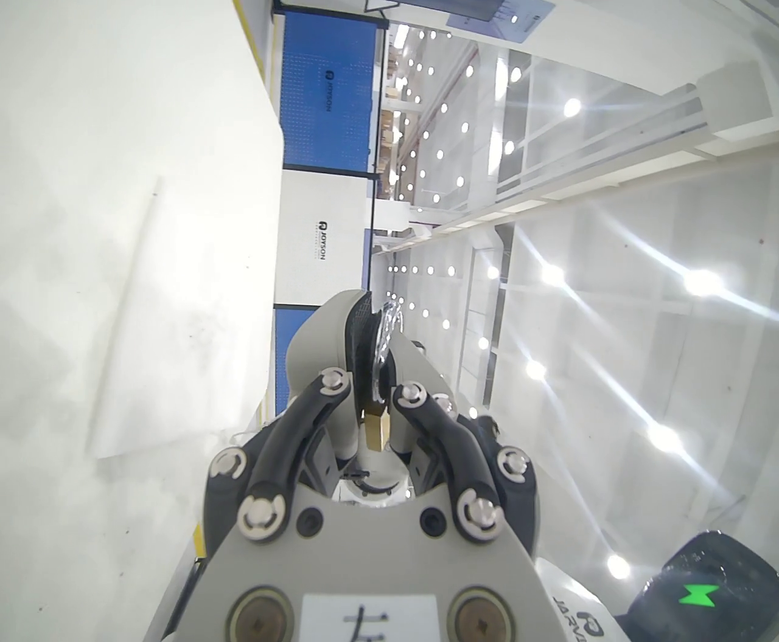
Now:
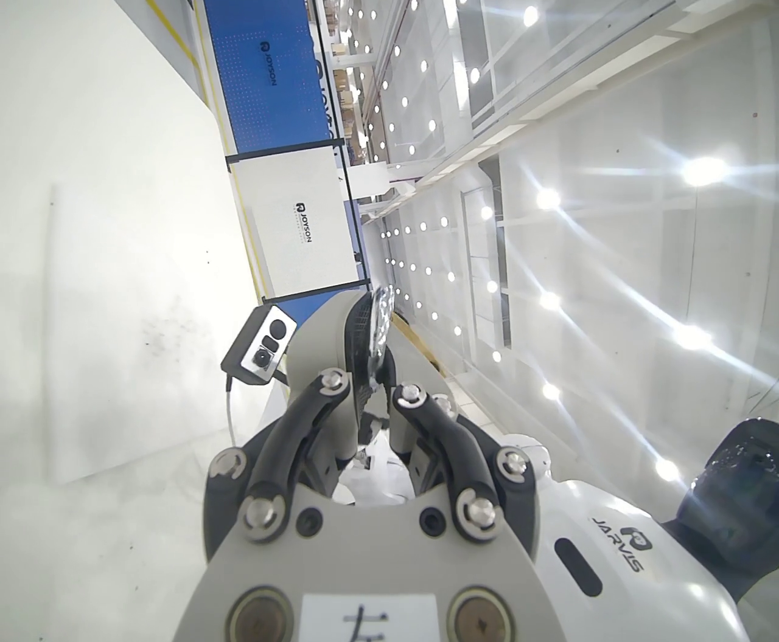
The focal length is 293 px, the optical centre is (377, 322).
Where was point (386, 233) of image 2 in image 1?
[393, 268]
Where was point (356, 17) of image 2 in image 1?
[415, 69]
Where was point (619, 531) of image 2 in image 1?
[576, 614]
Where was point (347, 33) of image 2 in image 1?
[402, 80]
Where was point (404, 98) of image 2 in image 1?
[440, 150]
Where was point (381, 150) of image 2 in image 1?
[408, 191]
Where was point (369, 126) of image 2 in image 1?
[401, 167]
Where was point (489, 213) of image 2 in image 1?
[494, 274]
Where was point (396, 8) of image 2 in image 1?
[452, 70]
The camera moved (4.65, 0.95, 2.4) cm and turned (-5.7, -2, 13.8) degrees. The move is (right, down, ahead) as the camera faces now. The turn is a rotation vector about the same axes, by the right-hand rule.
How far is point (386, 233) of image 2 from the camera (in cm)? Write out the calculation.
Match in image 1: (393, 268)
Lens distortion: small
Corrected for the turn = (393, 268) rotated by (5.7, 2, -13.8) degrees = (386, 234)
Parallax in y = 234 - 233 = 1 px, too small to triangulate
Depth ≈ 685.1 cm
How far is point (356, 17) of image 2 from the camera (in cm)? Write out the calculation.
Match in image 1: (415, 69)
Lens distortion: too large to triangulate
Depth ≈ 486.9 cm
